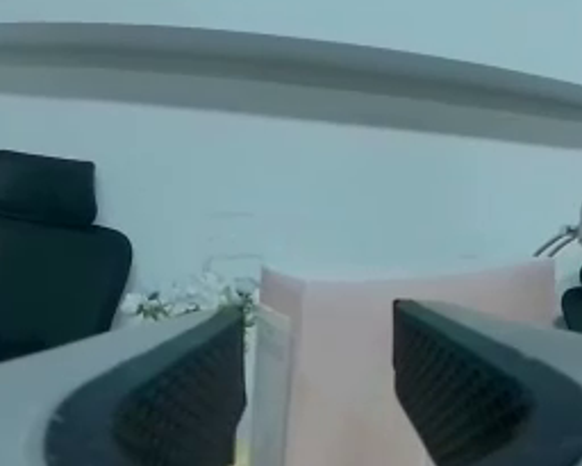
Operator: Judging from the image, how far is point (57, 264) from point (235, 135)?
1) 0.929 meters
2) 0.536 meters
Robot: 2) 0.536 meters
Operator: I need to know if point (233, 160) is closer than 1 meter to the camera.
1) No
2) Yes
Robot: 2) Yes
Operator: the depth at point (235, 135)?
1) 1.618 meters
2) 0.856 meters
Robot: 2) 0.856 meters
